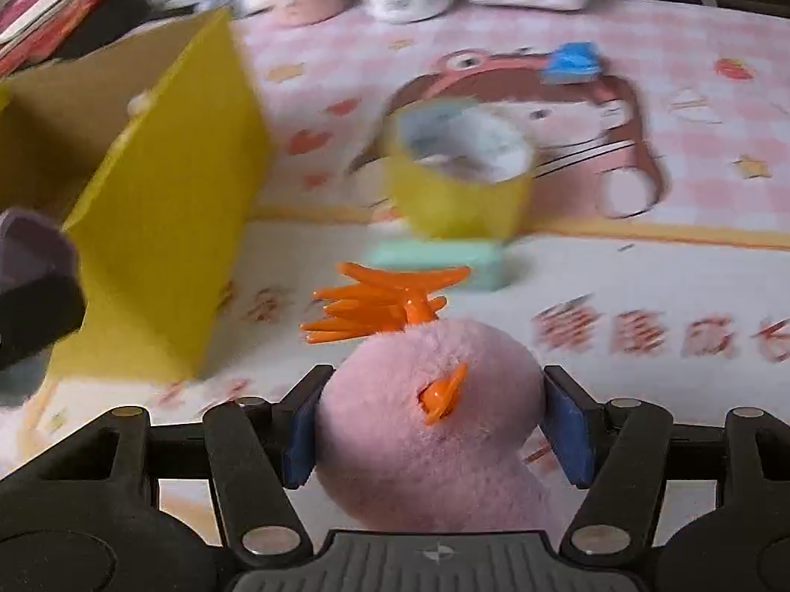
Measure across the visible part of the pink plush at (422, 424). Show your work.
Actual span ≈ 4.6 cm
Endpoints: (316, 421), (536, 428)
Span in the image = sqrt((536 - 316)^2 + (428 - 421)^2) = 220 px
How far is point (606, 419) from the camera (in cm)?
9.6
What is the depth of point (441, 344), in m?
0.12
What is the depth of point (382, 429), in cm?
10.4
